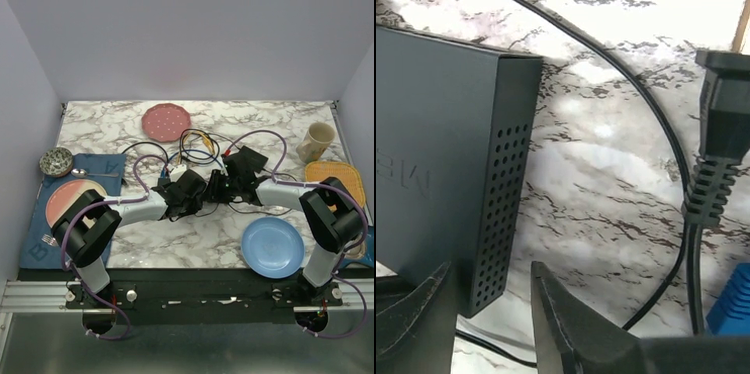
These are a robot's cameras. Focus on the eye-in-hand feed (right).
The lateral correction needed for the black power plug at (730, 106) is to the right.
